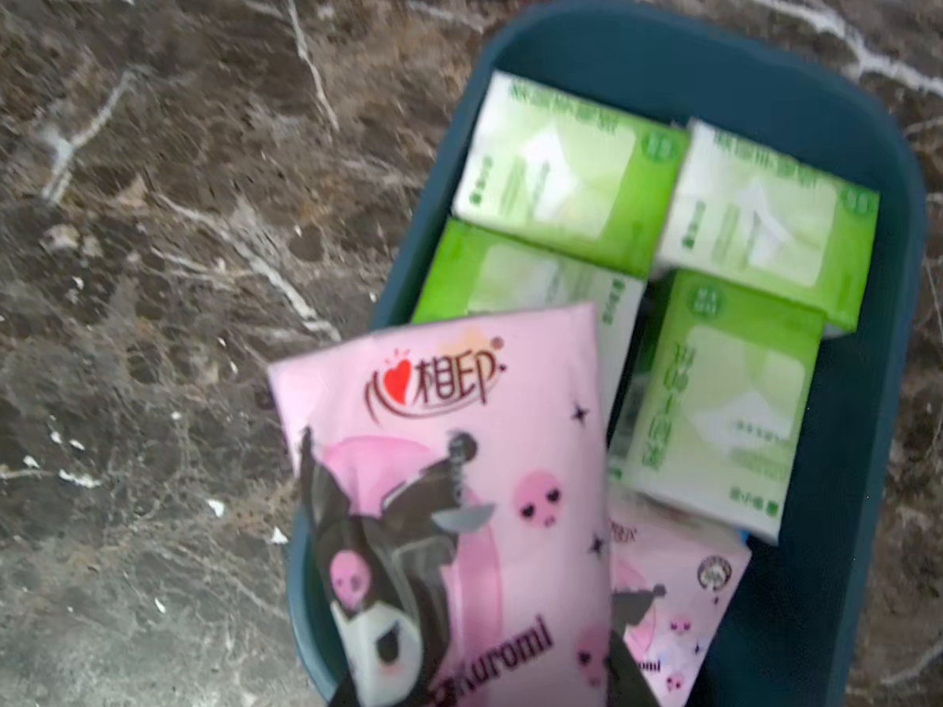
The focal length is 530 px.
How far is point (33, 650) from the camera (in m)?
0.207
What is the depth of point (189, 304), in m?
0.237
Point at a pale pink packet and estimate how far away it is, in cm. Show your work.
Position in the image: (443, 424)
Endpoints: (324, 583), (608, 551)
Apparent size = sqrt((608 - 324)^2 + (583 - 551)^2) = 286 px
Real size ≈ 3.8 cm
Distance = focal length * real size / apparent size = 530 * 3.8 / 286 = 7.0 cm
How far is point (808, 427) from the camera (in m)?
0.197
